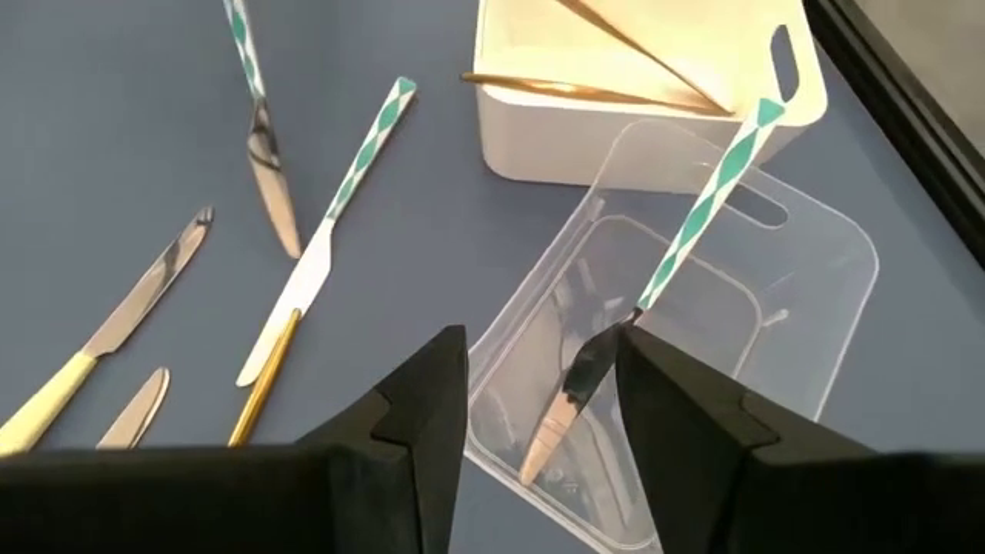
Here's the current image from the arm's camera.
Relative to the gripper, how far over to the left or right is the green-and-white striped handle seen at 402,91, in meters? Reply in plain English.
To be in line with the green-and-white striped handle seen at 402,91, the fingertips should slide 0.074 m left.
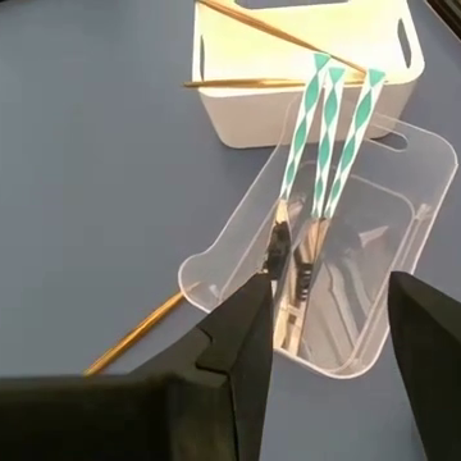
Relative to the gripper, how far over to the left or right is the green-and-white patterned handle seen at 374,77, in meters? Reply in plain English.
To be in line with the green-and-white patterned handle seen at 374,77, the fingertips should slide 0.055 m right.
